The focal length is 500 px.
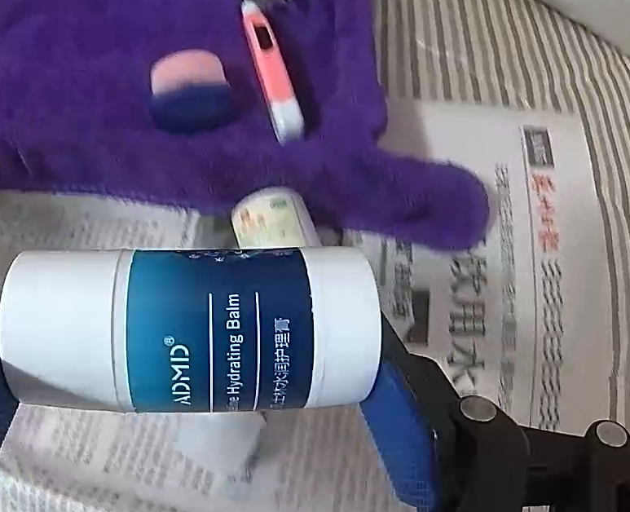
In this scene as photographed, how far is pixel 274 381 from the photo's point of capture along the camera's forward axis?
95 mm

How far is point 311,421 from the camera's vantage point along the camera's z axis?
17.3cm

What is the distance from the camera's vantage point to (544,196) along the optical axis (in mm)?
204

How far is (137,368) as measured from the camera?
88mm

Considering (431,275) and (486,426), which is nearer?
(486,426)

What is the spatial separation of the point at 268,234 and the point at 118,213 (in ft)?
0.245

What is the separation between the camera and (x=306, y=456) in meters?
0.167

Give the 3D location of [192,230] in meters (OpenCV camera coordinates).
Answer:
(-0.050, -0.010, 0.202)

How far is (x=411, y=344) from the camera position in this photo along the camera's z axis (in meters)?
0.185

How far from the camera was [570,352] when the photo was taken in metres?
0.182

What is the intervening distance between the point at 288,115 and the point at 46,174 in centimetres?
10.7

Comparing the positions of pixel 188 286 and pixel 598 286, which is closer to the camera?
pixel 188 286

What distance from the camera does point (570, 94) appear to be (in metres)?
0.240

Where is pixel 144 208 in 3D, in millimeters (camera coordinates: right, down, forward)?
(-72, -20, 205)

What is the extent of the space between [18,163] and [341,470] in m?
0.179

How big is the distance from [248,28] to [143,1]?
0.081 meters

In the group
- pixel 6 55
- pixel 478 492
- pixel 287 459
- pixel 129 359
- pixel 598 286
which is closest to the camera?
pixel 478 492

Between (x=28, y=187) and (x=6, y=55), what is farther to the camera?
(x=6, y=55)

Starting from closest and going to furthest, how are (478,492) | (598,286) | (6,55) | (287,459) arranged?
(478,492) < (287,459) < (598,286) < (6,55)

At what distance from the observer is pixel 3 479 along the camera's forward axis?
0.490ft

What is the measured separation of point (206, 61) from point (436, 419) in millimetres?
185

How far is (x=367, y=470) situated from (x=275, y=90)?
0.511 ft

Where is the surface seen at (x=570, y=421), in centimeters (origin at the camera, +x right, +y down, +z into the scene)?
(10.2, 6.7, 17.2)
